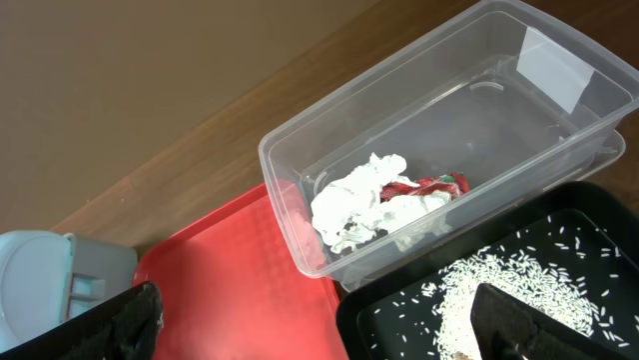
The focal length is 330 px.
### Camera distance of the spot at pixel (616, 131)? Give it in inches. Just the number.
12.5

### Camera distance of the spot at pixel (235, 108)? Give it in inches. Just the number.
23.9

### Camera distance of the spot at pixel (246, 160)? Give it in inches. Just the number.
20.9

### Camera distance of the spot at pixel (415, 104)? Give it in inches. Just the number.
16.8

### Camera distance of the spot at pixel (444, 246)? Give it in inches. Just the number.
12.6

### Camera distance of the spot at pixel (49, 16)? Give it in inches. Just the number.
16.8

